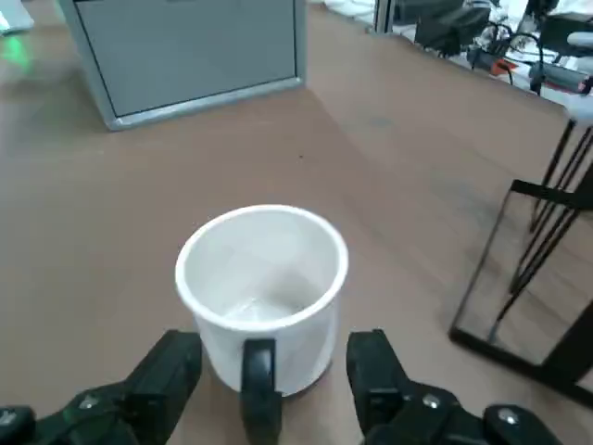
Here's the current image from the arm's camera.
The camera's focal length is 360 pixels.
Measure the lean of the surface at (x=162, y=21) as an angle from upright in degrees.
1 deg
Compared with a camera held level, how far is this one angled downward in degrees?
40 deg
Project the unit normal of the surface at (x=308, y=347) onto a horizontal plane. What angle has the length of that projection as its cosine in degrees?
2 deg
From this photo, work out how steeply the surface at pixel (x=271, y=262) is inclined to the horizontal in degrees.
83 deg
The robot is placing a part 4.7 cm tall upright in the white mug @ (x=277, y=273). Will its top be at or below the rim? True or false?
True
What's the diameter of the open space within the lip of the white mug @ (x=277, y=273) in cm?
8.7 cm
